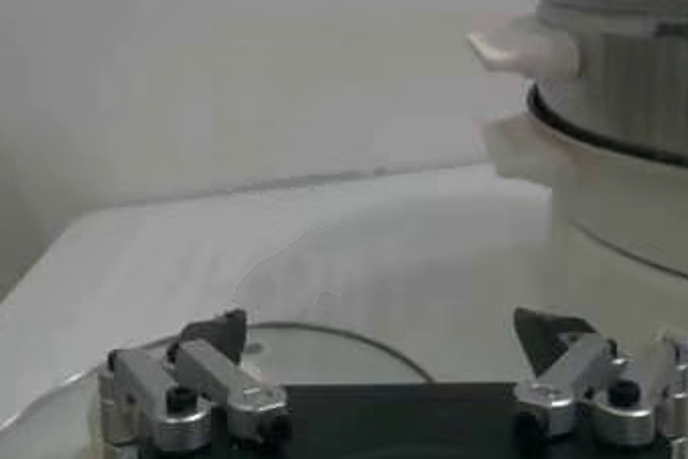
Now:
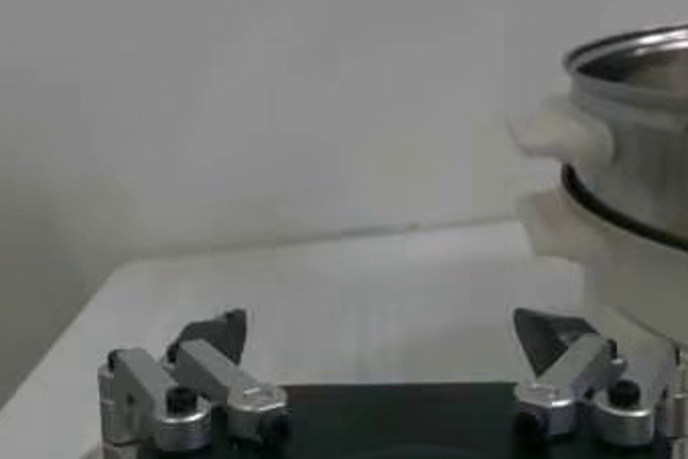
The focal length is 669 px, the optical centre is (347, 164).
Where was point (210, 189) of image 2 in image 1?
[171, 136]
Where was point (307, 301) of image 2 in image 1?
[272, 244]
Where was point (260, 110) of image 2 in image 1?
[222, 53]
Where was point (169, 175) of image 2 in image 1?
[128, 122]
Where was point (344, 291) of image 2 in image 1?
[309, 234]
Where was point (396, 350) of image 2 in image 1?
[362, 288]
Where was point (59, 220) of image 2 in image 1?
[15, 170]
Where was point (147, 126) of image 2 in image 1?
[104, 71]
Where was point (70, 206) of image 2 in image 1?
[25, 155]
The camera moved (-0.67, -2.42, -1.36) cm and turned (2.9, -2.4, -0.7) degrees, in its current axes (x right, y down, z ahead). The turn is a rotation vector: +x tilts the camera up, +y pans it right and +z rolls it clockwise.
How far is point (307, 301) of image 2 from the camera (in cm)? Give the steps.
Match in image 1: (272, 244)
Lens distortion: small
With the camera's turn undone = (272, 244) rotated by (-2.9, 2.4, 0.7) degrees = (299, 277)
Disparity in y = 277 - 301 = -24 px
Pixels from centre = 277 - 164 = 113 px
Depth = (focal length · move down - pixels from centre · move ahead) / disparity = (669 · (-2.42) - 113 · (-1.36)) / (-24) = (-1618.98 - (-153.68)) / (-24) = -1465.3 / (-24) = 61.1 cm
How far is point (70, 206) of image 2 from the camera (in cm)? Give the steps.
Match in image 1: (25, 155)
Lens distortion: small
With the camera's turn undone = (25, 155) rotated by (-2.9, 2.4, 0.7) degrees = (59, 185)
Disparity in y = 185 - 206 = -21 px
Pixels from centre = 185 - 164 = 21 px
Depth = (focal length · move down - pixels from centre · move ahead) / disparity = (669 · (-2.42) - 21 · (-1.36)) / (-21) = (-1618.98 - (-28.56)) / (-21) = -1590.42 / (-21) = 75.7 cm
